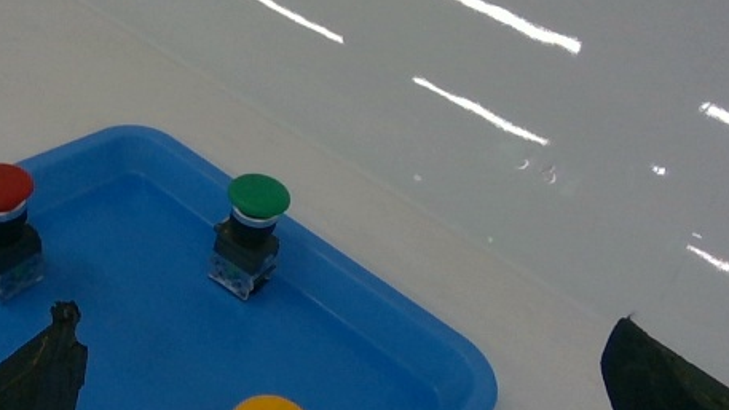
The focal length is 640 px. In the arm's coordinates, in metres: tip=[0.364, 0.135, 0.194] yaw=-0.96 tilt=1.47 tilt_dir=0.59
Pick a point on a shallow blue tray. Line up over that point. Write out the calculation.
Shallow blue tray: pixel (394, 388)
Spot straight below the gripper: below the image
Gap right in the image ≈ 0.108 m
Gap up in the image ≈ 0.177 m
Image right, in the arm's axes = (cos(yaw), sin(yaw)) = (cos(-0.96), sin(-0.96)) = (0.574, -0.819)
Image up, in the arm's axes = (-sin(yaw), cos(yaw)) = (0.819, 0.574)
Move = gap right * image right + gap up * image up = 0.108 * (0.574, -0.819) + 0.177 * (0.819, 0.574) = (0.207, 0.013) m
New position = tip + move = (0.364, 0.135) + (0.207, 0.013) = (0.571, 0.148) m
Distance to move = sqrt(0.207^2 + 0.013^2) = 0.207 m
Lined up before moving (within 0.02 m)? 0.207 >= 0.02, so no
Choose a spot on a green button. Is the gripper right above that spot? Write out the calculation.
Green button: pixel (260, 197)
Spot straight below the gripper: below the image
Gap right in the image ≈ 0.006 m
Gap up in the image ≈ 0.240 m
Image right, in the arm's axes = (cos(yaw), sin(yaw)) = (cos(-0.96), sin(-0.96)) = (0.574, -0.819)
Image up, in the arm's axes = (-sin(yaw), cos(yaw)) = (0.819, 0.574)
Move = gap right * image right + gap up * image up = 0.006 * (0.574, -0.819) + 0.240 * (0.819, 0.574) = (0.200, 0.133) m
New position = tip + move = (0.364, 0.135) + (0.200, 0.133) = (0.564, 0.268) m
Distance to move = sqrt(0.200^2 + 0.133^2) = 0.240 m
Lined up (within 0.02 m)? 0.240 >= 0.02, so no
